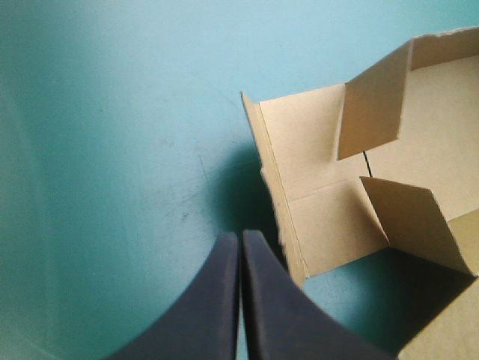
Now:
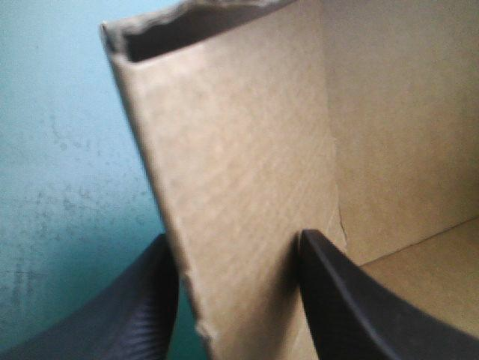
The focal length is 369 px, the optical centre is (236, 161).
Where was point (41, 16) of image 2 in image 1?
[276, 26]
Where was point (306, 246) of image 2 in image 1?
on the gripper
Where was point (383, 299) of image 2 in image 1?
on the gripper
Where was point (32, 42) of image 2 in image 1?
[279, 46]
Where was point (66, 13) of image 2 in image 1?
[288, 18]
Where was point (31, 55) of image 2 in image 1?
[283, 55]
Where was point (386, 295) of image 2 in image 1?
on the gripper
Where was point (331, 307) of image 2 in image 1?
on the gripper
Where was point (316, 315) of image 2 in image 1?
on the gripper
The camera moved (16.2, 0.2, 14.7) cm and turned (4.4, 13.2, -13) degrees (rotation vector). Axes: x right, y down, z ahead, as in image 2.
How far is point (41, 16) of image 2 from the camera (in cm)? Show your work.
Match in image 1: (276, 26)
Lens distortion: small
Corrected for the turn = (276, 26) rotated by (-4.4, -13.2, 13) degrees = (217, 61)
Disparity in x = 217 - 41 = 176 px
Pixels from centre = 217 - 236 = -19 px
Depth = (focal length * move right - pixels from centre * move ahead) / disparity = (369 * 16.2 - (-19) * 14.7) / 176 = (5977.8 - (-279.3)) / 176 = 6257.1 / 176 = 35.6 cm
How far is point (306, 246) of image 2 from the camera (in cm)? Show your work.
Match in image 1: it moves with the camera, so can't triangulate
Estimated depth: about 10.8 cm
